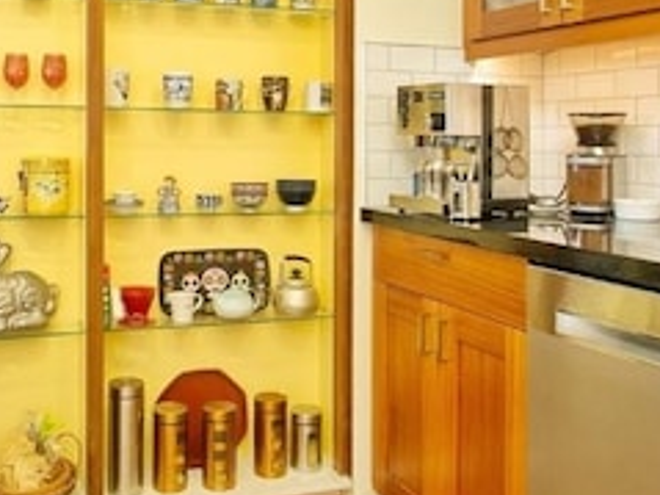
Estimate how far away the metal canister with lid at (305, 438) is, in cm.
274.2
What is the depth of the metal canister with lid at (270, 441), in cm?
269.3
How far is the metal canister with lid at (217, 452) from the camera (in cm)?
260.0
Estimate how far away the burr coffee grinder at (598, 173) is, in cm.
228.5
